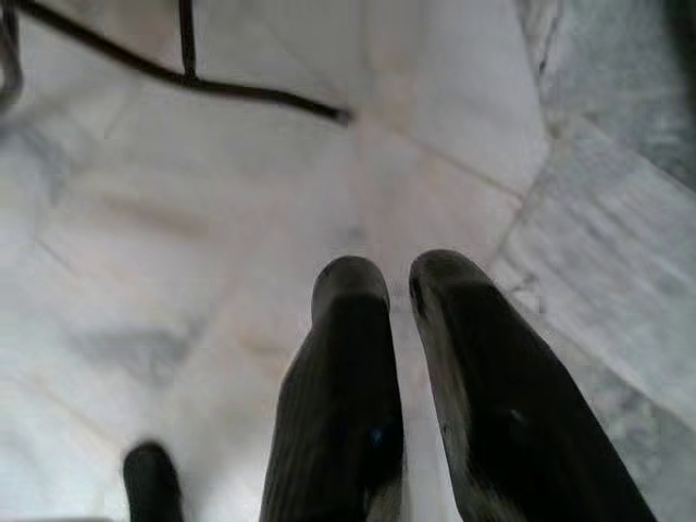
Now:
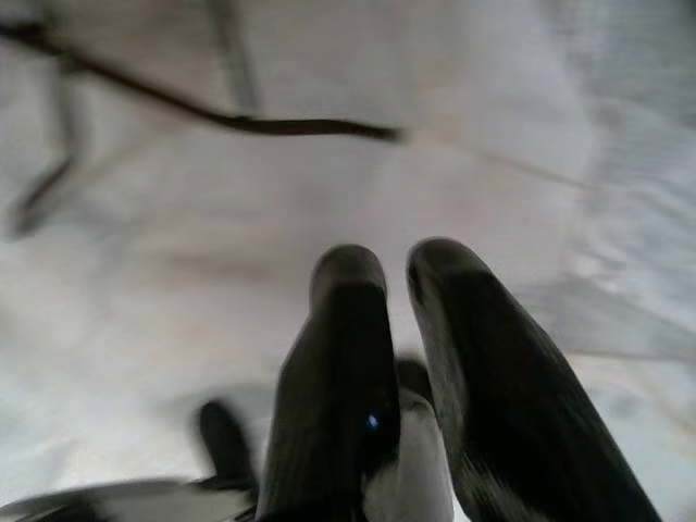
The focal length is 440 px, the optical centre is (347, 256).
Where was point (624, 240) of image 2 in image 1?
[545, 256]
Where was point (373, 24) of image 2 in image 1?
out of view
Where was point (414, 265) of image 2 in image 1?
on the gripper
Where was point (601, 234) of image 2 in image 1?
[523, 246]
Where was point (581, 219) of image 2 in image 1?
[506, 228]
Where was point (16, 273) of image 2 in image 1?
out of view
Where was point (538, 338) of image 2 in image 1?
on the gripper
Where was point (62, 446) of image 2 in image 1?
out of view
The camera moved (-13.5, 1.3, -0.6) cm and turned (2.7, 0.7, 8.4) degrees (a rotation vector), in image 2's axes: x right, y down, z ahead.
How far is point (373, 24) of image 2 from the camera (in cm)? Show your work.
Same point in image 1: out of view, so can't triangulate
Estimated depth: about 80.5 cm
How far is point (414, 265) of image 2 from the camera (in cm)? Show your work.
Same point in image 1: it moves with the camera, so can't triangulate
Estimated depth: about 9.2 cm
